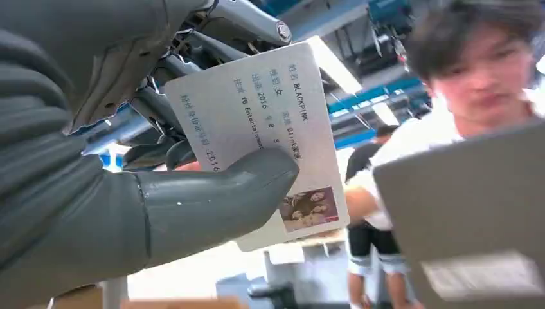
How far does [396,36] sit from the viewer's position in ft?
5.812

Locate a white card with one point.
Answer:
(256, 103)

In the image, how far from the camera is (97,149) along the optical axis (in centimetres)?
334.7
